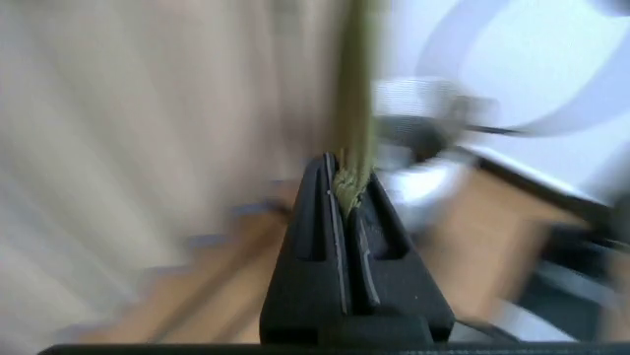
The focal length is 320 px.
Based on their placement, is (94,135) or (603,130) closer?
(94,135)

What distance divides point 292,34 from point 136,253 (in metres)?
0.86

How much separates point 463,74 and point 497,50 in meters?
0.16

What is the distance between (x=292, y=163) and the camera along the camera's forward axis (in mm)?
1330

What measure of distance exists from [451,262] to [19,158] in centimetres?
125.3

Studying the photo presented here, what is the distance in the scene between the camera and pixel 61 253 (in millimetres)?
789

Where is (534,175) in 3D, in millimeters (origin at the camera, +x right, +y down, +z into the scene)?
(920, -10, 1309)

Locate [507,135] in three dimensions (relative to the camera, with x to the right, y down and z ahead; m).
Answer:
(0.810, -0.174, 1.312)

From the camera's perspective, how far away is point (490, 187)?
1368 millimetres

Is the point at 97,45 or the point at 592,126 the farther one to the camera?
the point at 592,126

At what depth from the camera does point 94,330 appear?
973 mm

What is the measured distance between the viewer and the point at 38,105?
0.63 m

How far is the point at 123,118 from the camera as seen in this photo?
0.79 meters

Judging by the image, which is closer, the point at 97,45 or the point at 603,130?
the point at 97,45

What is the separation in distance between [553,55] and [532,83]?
112 millimetres

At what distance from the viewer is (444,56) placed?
132.3 cm

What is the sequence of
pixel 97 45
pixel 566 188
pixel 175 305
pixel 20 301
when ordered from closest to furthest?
pixel 97 45 → pixel 20 301 → pixel 175 305 → pixel 566 188

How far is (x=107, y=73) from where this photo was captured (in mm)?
708

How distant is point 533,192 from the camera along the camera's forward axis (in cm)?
133.9

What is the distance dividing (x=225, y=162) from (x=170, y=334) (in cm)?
56.9

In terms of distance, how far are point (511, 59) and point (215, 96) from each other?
105.9 centimetres

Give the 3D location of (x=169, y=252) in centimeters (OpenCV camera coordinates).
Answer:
(-48.1, 25.3, 106.0)

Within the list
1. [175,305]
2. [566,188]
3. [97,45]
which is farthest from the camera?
[566,188]
